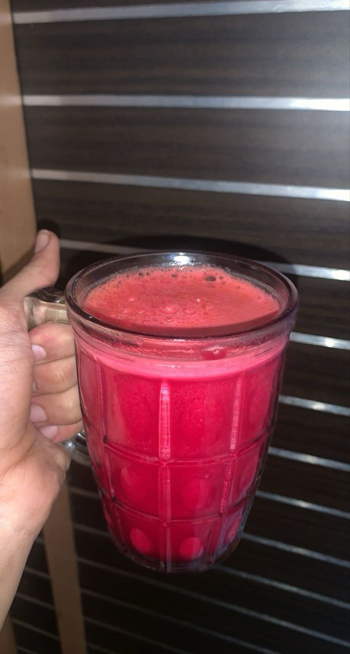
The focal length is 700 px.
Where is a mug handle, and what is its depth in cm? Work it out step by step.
Location: (54, 313)
Opposite edges: (41, 289), (83, 464)
Size in the image = sqrt((83 - 41)^2 + (464 - 289)^2) = 180 px
Physical size ≈ 8.1 cm
Distance from the camera = focal length * physical size / size in the image = 700 * 8.1 / 180 = 31.5 cm
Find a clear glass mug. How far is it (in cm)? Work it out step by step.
Location: (174, 415)
Opposite edges: (161, 252), (187, 569)
Size in the image = sqrt((187 - 161)^2 + (569 - 252)^2) = 318 px
Physical size ≈ 13.1 cm
Distance from the camera = focal length * physical size / size in the image = 700 * 13.1 / 318 = 28.8 cm
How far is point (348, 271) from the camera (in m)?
0.383
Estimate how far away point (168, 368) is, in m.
0.270
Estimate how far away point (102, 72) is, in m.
0.386
